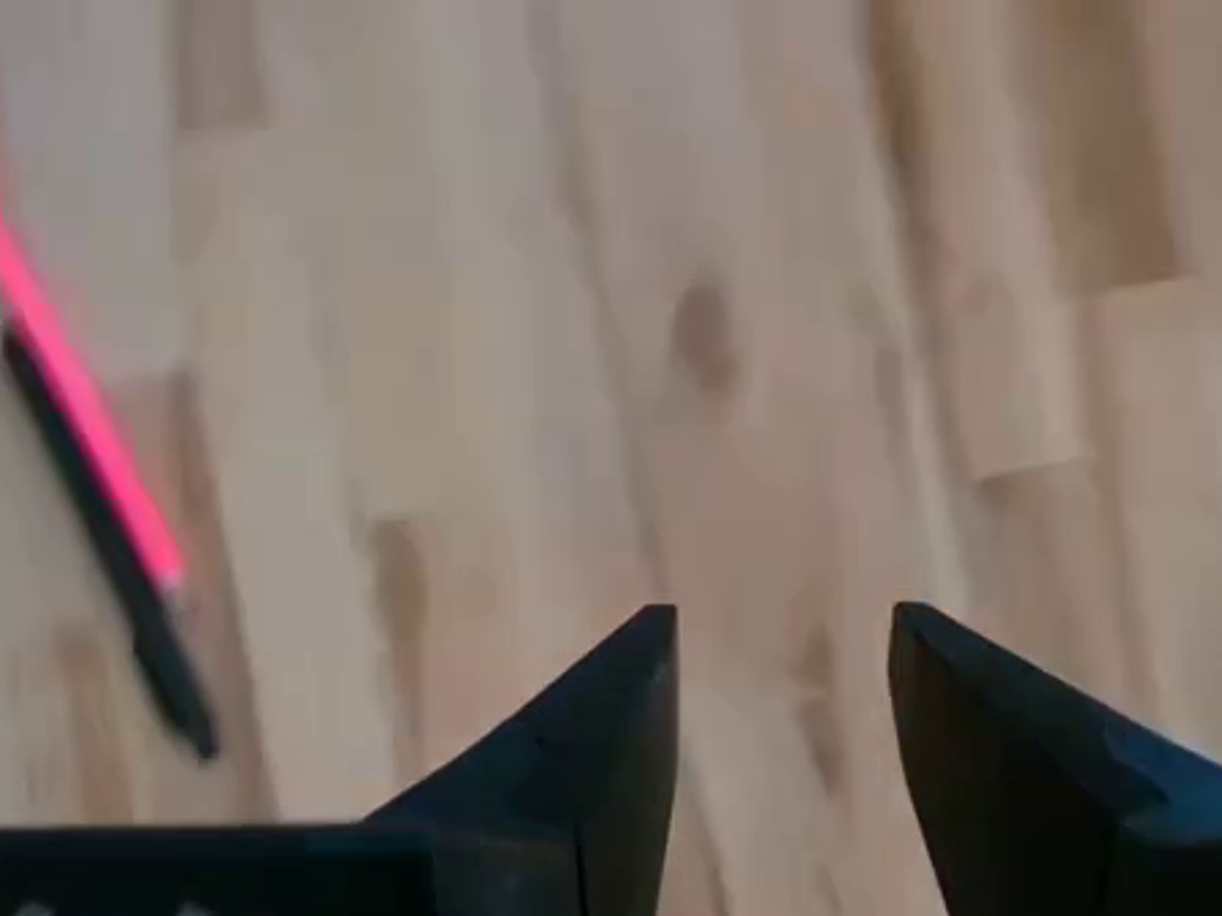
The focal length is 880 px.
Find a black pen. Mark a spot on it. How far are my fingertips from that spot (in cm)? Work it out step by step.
Where the fingertips would meet: at (800, 639), depth ≈ 10.9 cm
Black pen: at (169, 676), depth ≈ 26.6 cm
Ahead = object depth − fingertip depth = 26.6 − 10.9 = 15.7 cm
Right of the fingertips ≈ -17.7 cm
Down from the fingertips ≈ 3.8 cm
Distance = √(ahead² + right² + down²) = √(15.7² + (-17.7)² + 3.8²) = 24.0 cm
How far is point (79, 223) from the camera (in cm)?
27.0
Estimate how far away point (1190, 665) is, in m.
0.271
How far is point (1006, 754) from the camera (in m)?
0.074
